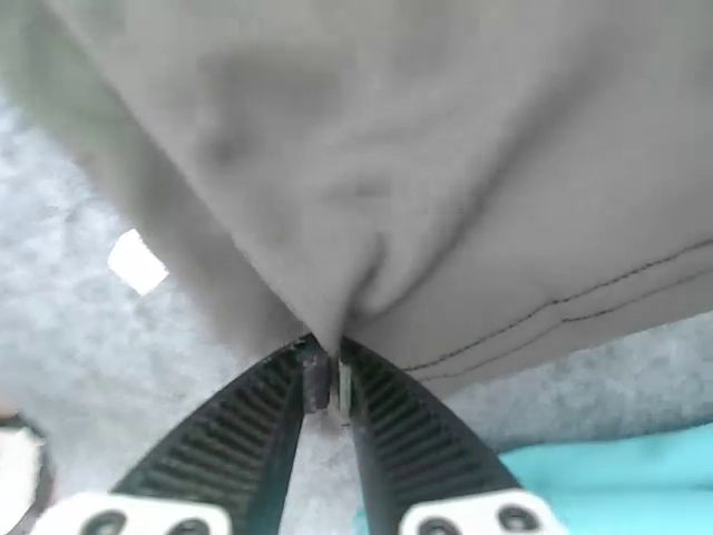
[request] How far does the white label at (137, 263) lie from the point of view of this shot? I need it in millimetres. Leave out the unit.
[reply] 153
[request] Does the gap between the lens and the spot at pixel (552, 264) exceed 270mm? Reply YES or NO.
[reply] NO.
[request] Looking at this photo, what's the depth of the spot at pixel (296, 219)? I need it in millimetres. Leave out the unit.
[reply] 133
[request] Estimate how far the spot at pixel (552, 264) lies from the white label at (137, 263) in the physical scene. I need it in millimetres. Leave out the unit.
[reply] 120
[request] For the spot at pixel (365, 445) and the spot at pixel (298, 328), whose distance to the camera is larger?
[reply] spot at pixel (298, 328)
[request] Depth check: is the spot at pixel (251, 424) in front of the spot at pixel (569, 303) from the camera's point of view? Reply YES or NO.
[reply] YES.
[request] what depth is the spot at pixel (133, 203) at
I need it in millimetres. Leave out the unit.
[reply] 137
